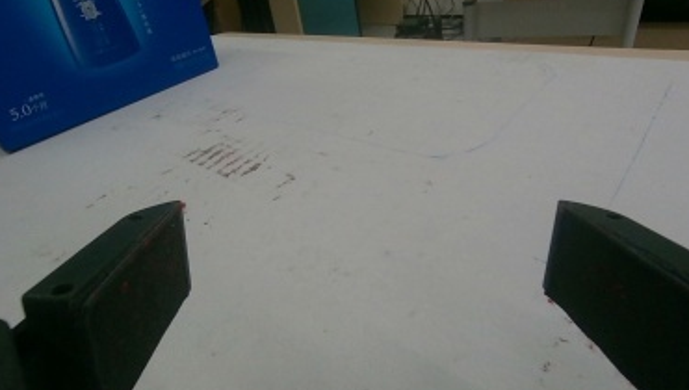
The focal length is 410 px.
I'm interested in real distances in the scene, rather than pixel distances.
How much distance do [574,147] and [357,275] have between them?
17.8 centimetres

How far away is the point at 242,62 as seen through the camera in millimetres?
599

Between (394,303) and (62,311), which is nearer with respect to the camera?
(62,311)

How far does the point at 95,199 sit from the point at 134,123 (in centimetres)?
16.1

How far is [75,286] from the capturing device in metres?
0.061

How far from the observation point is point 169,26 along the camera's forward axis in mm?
513

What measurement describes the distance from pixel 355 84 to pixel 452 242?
27.2 centimetres

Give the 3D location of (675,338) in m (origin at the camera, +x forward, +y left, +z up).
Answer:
(0.069, -0.055, -0.024)

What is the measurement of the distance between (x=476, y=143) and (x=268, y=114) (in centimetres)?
20.9

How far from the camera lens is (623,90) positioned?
1.095ft

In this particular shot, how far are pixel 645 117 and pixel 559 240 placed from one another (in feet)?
0.869

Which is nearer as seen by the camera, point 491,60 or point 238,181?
point 238,181

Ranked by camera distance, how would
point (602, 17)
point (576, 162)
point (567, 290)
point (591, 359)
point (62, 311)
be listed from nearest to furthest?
point (62, 311) → point (567, 290) → point (591, 359) → point (576, 162) → point (602, 17)

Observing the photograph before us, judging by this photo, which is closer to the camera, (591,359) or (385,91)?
(591,359)

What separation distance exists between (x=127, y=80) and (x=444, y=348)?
49.4 centimetres

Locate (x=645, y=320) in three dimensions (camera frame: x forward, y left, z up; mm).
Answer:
(75, -54, -23)

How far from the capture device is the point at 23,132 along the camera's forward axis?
42.3 cm

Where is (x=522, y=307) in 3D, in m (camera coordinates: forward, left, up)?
(0.176, -0.076, -0.048)

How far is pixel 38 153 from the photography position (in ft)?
1.368

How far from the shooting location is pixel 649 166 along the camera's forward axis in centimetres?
24.6

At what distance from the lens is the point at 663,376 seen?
0.235 ft

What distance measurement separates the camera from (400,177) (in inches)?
10.75

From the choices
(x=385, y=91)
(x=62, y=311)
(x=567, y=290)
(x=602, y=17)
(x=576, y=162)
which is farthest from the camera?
(x=602, y=17)
